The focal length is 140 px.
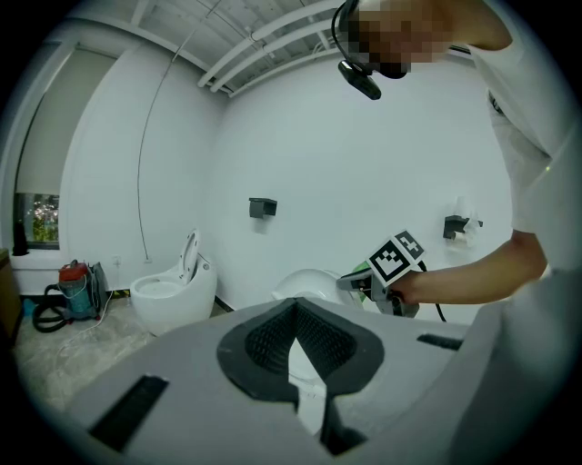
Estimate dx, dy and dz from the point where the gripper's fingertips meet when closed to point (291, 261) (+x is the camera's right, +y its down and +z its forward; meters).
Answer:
(-0.010, 0.148, 0.749)

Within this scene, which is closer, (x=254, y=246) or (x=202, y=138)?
(x=254, y=246)

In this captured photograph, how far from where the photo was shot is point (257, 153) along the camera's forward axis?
1051 millimetres

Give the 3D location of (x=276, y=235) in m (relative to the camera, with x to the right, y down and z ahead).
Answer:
(-0.101, 0.042, 0.920)

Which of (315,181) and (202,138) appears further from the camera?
(202,138)

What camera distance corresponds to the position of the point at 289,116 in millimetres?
912

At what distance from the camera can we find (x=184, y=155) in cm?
121.2

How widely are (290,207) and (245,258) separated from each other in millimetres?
569

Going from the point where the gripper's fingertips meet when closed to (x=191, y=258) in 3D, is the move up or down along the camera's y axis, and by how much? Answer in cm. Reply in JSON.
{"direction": "down", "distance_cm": 14.9}

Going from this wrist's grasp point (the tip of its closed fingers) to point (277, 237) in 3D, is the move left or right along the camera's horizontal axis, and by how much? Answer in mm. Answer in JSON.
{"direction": "left", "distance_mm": 102}

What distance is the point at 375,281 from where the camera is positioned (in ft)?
0.721

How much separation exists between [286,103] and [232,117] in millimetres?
855

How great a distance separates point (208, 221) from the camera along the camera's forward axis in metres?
1.402

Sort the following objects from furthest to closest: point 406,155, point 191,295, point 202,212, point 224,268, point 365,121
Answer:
point 202,212
point 224,268
point 191,295
point 365,121
point 406,155

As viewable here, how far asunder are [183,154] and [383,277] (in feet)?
6.386

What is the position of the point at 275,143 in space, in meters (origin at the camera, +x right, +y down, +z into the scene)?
(-0.123, -0.675, 0.962)

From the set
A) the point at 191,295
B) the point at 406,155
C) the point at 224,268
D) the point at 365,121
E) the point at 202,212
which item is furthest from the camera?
the point at 202,212

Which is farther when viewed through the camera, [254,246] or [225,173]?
[225,173]

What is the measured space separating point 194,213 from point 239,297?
1101 mm

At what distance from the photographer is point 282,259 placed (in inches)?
35.19

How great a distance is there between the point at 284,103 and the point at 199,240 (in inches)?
51.95

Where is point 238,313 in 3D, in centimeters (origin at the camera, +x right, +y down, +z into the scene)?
(-3.7, 5.9, 8.3)

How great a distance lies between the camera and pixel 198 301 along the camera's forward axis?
2.664 feet

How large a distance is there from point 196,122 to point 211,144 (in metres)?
0.349

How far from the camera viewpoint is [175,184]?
120.9 centimetres

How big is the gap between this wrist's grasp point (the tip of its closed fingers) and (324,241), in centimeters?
67.1

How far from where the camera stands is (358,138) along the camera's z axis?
66.5 cm
